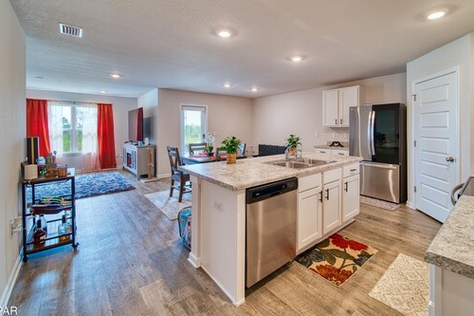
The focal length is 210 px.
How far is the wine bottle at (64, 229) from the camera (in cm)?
255.9
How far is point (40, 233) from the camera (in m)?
2.37
